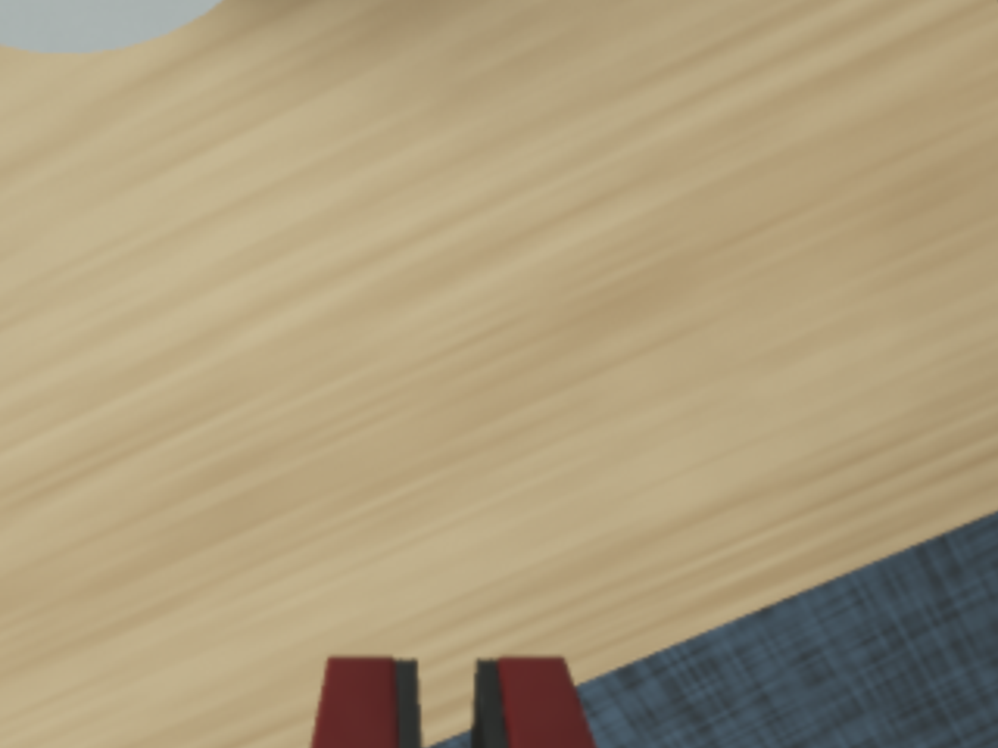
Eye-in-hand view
1. Sighting down the gripper, is the surface at (675, 344) within 0.03 meters of that line? True or false?
false
2. On the wrist camera, does the arm need to shift up or down to be pointed dead at the surface at (687, 123)?
Up from the camera's view.
3. The surface at (687, 123) sideways from the fingers: how far? Use meters. Round it.
Maybe 0.05 meters to the right.
